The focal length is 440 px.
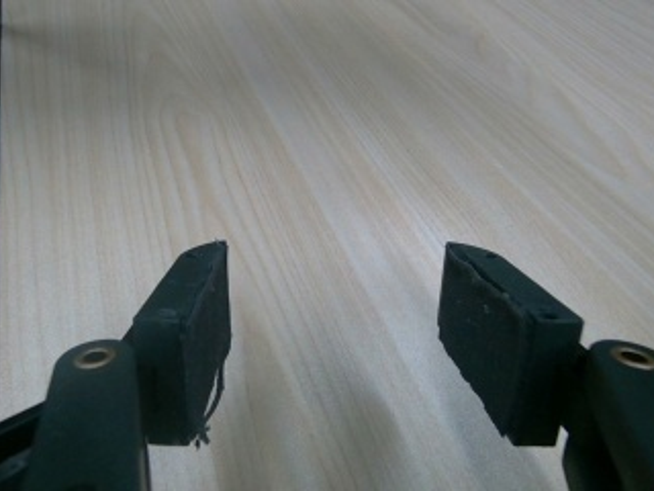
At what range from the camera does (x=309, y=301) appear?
0.145 metres

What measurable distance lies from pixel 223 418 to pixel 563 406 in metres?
0.082

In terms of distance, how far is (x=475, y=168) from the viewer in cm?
19.6

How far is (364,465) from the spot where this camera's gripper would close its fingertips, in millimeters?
50

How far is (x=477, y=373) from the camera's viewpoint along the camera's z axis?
8.9 cm

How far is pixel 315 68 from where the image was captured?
0.231 m

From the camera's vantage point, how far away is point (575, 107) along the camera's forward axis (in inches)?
9.24

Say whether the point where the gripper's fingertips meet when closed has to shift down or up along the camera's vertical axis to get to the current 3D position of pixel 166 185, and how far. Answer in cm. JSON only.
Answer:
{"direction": "up", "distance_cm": 3.2}

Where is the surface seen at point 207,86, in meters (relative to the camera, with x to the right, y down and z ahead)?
(-0.058, -0.077, 0.211)

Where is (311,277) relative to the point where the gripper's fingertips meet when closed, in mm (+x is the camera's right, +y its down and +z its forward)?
(-7, 2, 38)

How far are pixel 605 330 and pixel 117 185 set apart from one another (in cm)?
18.1

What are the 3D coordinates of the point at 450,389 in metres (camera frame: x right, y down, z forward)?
(0.036, 0.042, 0.133)

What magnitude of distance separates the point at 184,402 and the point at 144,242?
95 mm

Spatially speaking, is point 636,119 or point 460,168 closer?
point 460,168

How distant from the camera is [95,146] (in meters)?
0.177

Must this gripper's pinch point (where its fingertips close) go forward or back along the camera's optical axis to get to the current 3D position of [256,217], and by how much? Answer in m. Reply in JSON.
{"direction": "forward", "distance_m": 0.051}

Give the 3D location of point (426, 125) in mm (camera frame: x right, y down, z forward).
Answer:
(46, -56, 211)

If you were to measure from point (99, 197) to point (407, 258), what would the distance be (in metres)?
0.116

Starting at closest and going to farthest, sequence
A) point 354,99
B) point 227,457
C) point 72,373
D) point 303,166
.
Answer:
point 72,373 → point 227,457 → point 303,166 → point 354,99

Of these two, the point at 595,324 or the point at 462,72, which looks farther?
the point at 462,72

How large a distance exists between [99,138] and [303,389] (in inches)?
5.33

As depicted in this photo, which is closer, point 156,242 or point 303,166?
point 156,242

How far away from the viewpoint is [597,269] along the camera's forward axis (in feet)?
0.555

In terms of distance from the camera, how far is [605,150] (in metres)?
0.215

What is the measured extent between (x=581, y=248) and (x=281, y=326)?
0.390ft

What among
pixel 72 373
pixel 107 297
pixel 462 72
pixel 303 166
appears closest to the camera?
pixel 72 373

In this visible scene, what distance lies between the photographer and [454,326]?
0.098m
